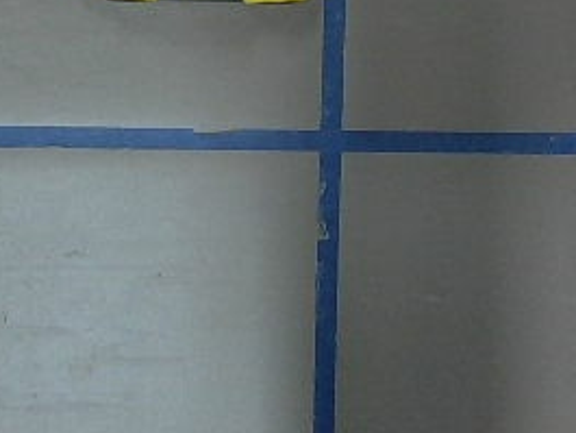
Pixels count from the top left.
spatial distance the surface at (x=229, y=370) to the surface at (x=437, y=205)	5 inches
the surface at (x=144, y=255) depth	19 inches
depth reading for the surface at (x=46, y=205)	18 inches
estimated depth of the surface at (x=437, y=205)	19 inches
